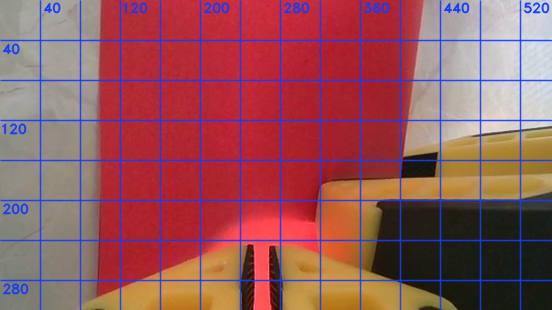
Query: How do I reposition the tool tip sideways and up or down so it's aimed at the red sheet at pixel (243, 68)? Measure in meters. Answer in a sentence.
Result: The end effector points straight at the red sheet at pixel (243, 68) after shifting 0.004m to the left and 0.038m up.
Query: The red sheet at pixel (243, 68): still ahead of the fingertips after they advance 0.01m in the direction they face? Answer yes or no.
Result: Yes
